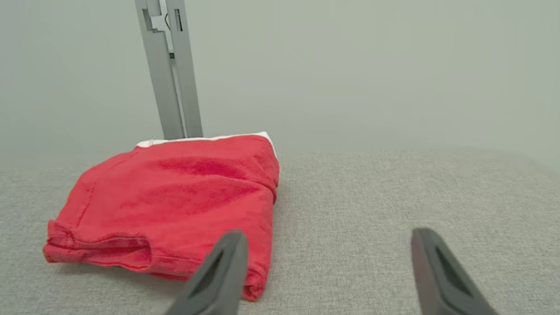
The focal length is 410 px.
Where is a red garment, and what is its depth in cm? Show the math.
Position in the image: (179, 191)
Edges: (76, 184), (272, 221)
Size in pixels = sqrt((272 - 76)^2 + (221 - 184)^2) = 199 px
Real size: about 15.2 cm
Distance = focal length * real size / size in pixels = 410 * 15.2 / 199 = 31.3 cm
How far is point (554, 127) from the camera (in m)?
0.808
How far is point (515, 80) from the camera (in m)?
0.755
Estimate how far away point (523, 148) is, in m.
0.828
